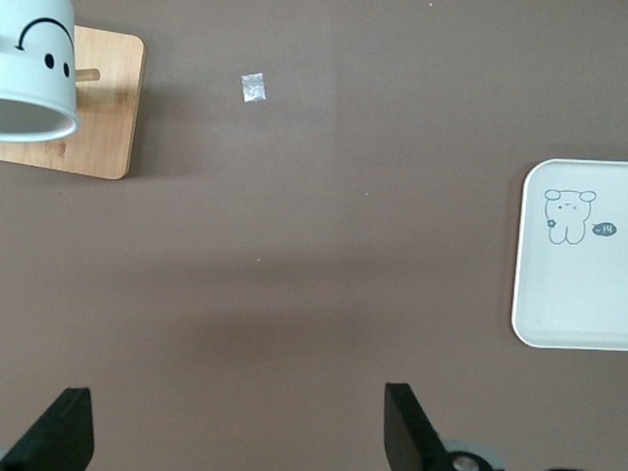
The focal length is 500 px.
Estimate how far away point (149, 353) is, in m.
0.585
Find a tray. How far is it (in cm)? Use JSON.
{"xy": [596, 261], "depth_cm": 57.1}
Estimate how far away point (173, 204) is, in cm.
56.9
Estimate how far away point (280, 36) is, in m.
0.552
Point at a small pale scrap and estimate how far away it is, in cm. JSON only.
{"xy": [252, 82], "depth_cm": 55.7}
